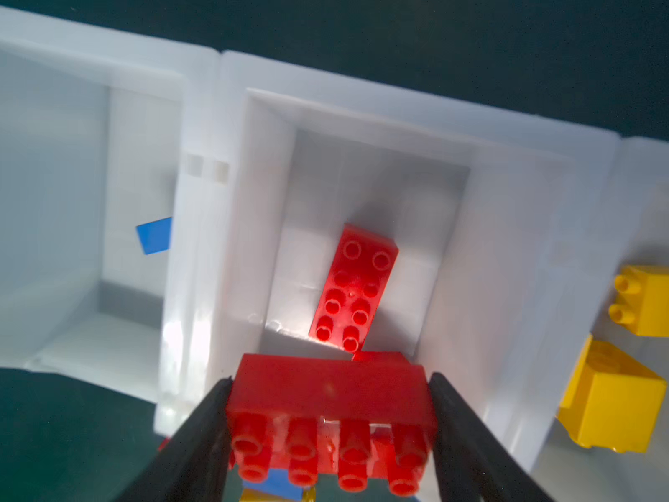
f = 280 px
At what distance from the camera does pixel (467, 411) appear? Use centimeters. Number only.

7.9

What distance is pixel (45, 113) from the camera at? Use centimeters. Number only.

12.9

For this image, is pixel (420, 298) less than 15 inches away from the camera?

yes

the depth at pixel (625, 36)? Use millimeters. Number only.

140

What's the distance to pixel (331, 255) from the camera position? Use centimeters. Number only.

17.7

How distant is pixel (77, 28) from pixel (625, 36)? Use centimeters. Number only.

23.9

